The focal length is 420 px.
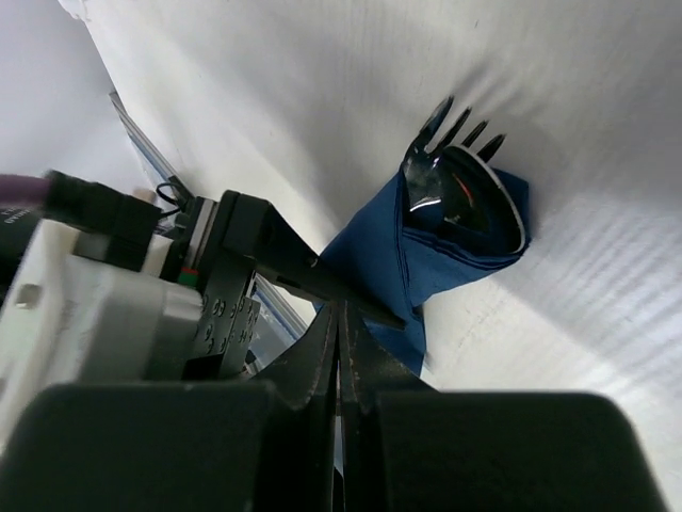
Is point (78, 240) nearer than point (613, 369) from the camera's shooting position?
Yes

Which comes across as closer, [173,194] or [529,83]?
[529,83]

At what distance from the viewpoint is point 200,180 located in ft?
1.504

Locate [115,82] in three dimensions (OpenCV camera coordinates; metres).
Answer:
(-0.305, -0.241, 0.555)

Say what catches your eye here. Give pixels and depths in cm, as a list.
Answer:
- utensils [453, 176]: 12.7 cm

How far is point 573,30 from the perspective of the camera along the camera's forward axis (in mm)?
91

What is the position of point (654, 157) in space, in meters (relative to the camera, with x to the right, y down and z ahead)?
(0.070, -0.023, 0.092)

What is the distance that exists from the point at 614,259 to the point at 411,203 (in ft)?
0.206

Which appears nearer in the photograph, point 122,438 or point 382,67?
point 122,438

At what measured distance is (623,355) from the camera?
129 millimetres

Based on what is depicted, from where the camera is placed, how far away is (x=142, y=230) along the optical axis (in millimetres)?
86

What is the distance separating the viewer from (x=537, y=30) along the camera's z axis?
0.097m

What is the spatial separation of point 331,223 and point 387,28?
4.95 inches

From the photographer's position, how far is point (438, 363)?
0.233 meters

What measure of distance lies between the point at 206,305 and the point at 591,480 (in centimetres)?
13.1

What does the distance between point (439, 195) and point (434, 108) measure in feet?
0.095

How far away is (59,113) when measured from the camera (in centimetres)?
61.4

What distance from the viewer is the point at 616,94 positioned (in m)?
0.091
